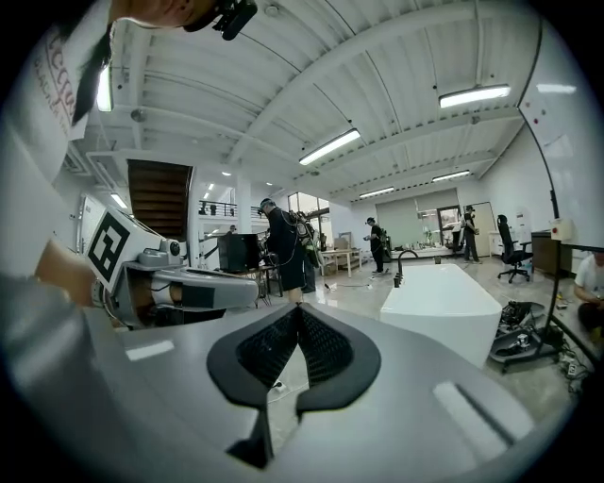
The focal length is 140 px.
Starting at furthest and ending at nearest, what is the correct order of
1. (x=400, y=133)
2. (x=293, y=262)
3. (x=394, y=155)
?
(x=394, y=155), (x=400, y=133), (x=293, y=262)

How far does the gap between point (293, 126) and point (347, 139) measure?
2.645 ft

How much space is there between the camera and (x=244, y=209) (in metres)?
2.44

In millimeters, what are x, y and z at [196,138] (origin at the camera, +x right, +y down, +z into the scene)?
(-1611, -1551, 1599)

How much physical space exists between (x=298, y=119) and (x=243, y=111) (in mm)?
743

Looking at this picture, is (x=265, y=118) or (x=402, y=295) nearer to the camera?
(x=402, y=295)

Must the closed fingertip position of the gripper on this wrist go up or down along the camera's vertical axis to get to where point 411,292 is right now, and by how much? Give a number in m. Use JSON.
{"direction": "down", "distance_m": 0.309}

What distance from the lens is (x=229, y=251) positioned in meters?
1.46

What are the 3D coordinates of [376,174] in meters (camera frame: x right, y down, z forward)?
(1.978, -1.792, 3.431)

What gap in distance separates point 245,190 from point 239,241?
1428 mm

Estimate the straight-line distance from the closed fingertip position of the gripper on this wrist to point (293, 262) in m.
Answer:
1.29

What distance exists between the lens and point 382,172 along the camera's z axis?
3301 millimetres

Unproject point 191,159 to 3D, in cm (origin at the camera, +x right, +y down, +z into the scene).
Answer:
(-180.8, -130.0, 178.7)

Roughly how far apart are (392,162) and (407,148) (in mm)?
598

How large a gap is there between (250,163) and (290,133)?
109.8 cm

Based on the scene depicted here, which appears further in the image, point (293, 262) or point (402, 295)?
point (293, 262)

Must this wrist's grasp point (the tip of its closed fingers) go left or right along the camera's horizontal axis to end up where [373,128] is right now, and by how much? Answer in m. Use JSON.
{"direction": "right", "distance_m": 1.122}

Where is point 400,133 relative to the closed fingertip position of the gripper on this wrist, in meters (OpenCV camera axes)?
(1.624, -1.822, 1.661)

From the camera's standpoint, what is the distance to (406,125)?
1.61 m

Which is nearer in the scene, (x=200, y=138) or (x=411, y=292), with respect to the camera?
(x=411, y=292)

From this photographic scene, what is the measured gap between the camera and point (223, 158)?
218.5 cm

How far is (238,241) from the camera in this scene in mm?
1512

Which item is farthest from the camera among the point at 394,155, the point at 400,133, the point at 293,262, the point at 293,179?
the point at 293,179

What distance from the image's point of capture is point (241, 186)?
2.44 meters

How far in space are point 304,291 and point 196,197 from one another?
2656 mm

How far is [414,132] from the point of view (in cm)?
161.0

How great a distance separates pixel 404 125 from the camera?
1.62 metres
